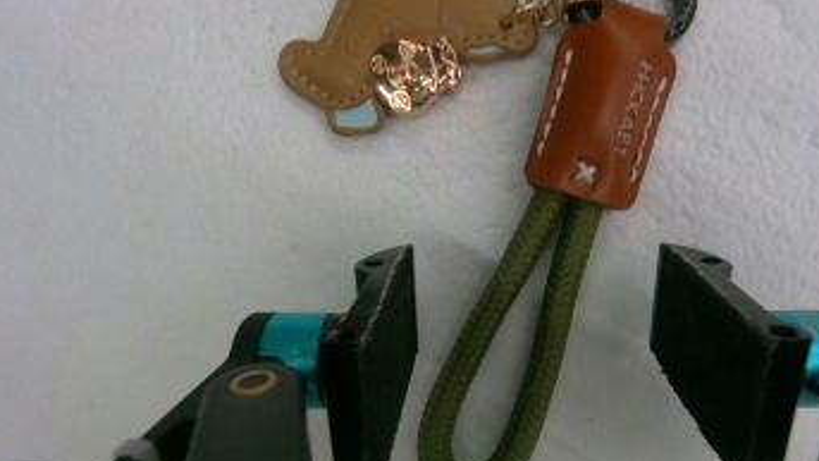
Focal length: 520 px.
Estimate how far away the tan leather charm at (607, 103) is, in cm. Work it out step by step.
Physical span ≈ 2.3 cm
Edges: (549, 87), (659, 118)
Apparent span = sqrt((659 - 549)^2 + (118 - 87)^2) = 114 px
Depth = focal length * physical span / apparent span = 520 * 2.3 / 114 = 10.5 cm
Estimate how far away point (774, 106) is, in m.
0.110
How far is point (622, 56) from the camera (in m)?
0.099
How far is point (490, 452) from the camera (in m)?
0.115
